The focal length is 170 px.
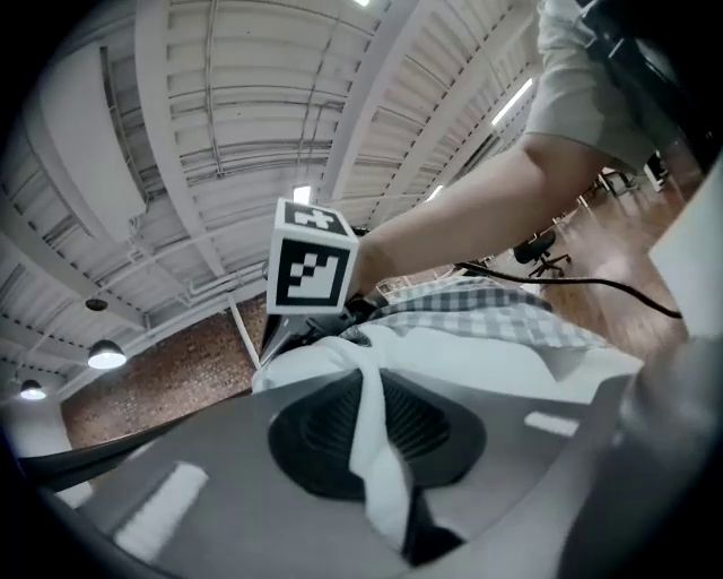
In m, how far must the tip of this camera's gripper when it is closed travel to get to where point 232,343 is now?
3.299

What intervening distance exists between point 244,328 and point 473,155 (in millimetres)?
6624

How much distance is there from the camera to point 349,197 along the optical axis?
3016 mm

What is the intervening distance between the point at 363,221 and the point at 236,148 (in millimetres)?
3088

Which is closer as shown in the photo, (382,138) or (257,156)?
(257,156)

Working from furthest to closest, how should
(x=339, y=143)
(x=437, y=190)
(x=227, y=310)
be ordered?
(x=437, y=190) > (x=227, y=310) > (x=339, y=143)

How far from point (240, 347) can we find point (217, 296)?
3.170 feet

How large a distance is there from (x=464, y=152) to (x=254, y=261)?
5211 millimetres

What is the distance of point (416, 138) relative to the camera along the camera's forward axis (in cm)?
240.1

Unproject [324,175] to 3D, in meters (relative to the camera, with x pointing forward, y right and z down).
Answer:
(2.209, -0.604, -1.584)

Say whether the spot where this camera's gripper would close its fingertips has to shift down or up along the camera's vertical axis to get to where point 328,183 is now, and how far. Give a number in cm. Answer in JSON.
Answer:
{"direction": "up", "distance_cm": 150.7}

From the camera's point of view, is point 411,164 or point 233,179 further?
point 411,164

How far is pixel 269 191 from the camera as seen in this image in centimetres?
194.4

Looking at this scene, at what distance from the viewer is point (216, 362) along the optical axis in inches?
83.24

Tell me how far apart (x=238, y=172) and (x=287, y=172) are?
2.005 ft

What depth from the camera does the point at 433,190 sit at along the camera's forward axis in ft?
13.644

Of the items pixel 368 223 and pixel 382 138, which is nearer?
pixel 382 138

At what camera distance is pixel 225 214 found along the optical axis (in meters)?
1.776

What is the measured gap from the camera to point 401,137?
225.6cm

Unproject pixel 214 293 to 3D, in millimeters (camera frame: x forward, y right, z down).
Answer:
(2380, -2627, 152)

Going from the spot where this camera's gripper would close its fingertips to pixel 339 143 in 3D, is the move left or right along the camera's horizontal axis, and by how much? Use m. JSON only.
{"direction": "left", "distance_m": 0.337}

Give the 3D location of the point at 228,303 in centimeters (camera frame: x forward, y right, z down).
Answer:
(250.8, -239.9, 33.2)

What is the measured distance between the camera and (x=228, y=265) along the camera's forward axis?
2566mm

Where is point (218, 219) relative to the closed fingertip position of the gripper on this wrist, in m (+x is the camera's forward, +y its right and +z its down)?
(1.662, -1.965, -0.912)

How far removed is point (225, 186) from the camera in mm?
1477

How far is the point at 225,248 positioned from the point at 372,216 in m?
3.173

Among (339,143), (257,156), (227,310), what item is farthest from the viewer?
(227,310)
